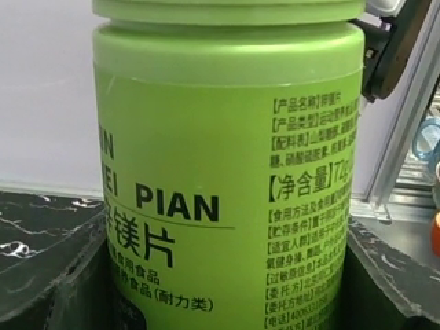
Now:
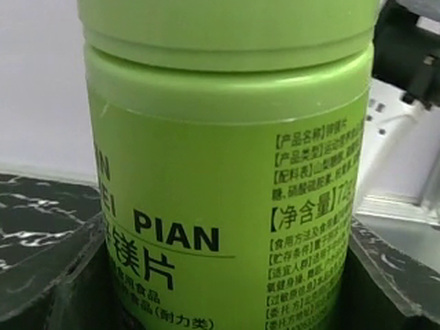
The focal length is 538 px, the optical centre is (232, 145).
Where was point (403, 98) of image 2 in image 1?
hidden
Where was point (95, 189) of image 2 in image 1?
[41, 197]
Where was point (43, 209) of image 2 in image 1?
out of view
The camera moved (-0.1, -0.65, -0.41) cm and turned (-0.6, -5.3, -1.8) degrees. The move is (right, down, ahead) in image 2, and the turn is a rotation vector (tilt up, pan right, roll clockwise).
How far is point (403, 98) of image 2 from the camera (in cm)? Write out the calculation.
Match in image 1: hidden, so can't triangulate
Depth ≈ 48.9 cm
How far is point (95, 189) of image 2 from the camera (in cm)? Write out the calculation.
Match in image 1: (41, 197)
Lens distortion: small
Without the rotation = (41, 197) rotated by (0.6, 5.3, 1.8) degrees = (94, 185)
Disparity in y = 185 − 189 = -4 px, too small to triangulate
Depth ≈ 81.0 cm
